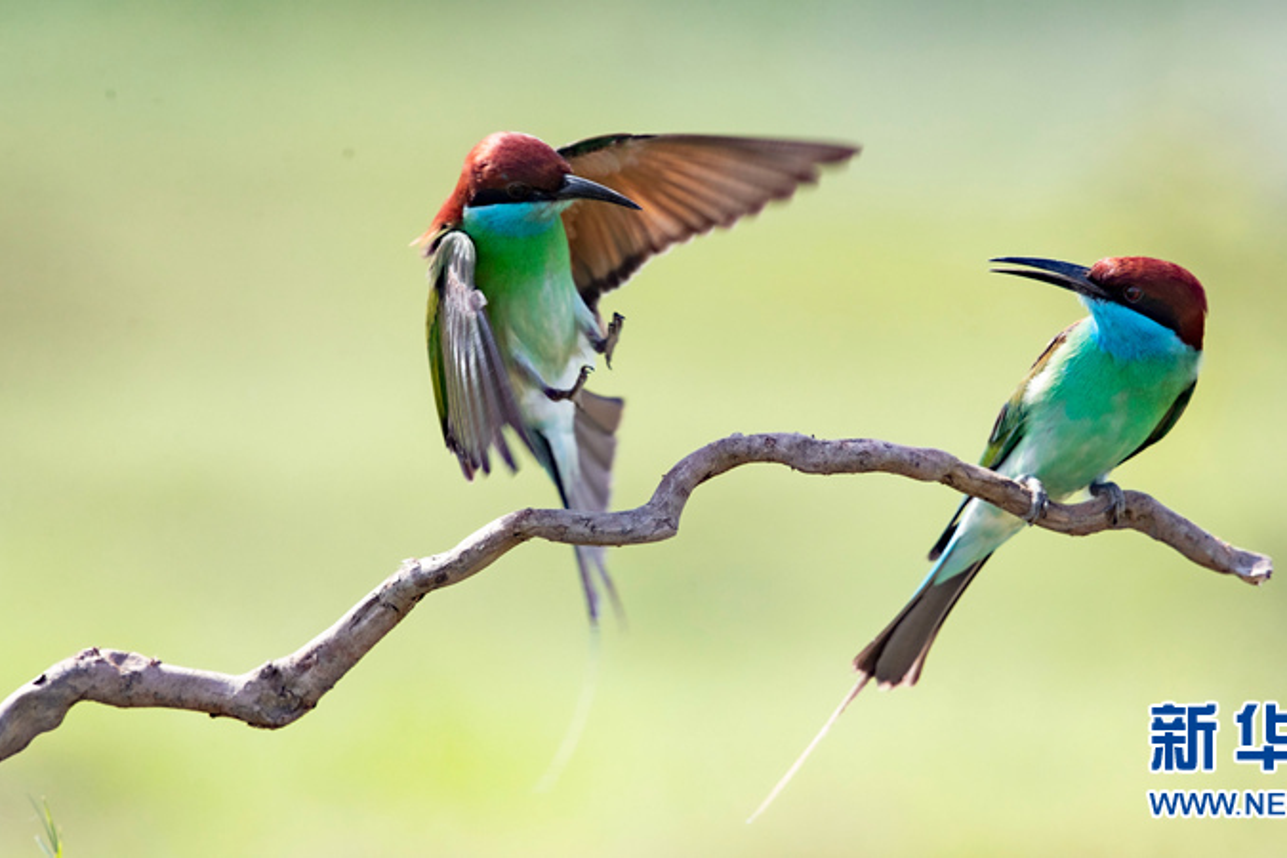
[request] What's the distance to the bird at [1059, 431] from the camera position?
A. 71.9 cm B. 145.1 cm
[reply] A. 71.9 cm
[request] What is the depth value of point [1181, 346]?
A. 150.2 cm B. 70.1 cm
[reply] B. 70.1 cm
[request] what depth is point [1074, 359] at
A. 713.6 cm B. 332.1 cm C. 154.6 cm D. 71.9 cm
[reply] D. 71.9 cm
[request] Where along the depth axis is point [1072, 414], counting from the camera?
A. 130.8 cm B. 239.2 cm C. 71.5 cm
[reply] C. 71.5 cm
[request] How far is point [1181, 346] away from the bird at [1059, 431]?
A. 4.9 cm B. 2.9 cm C. 1.8 cm
[reply] A. 4.9 cm
[request] 91 cm — is point [1127, 321] closer than that to the camera?
A. No B. Yes
[reply] B. Yes
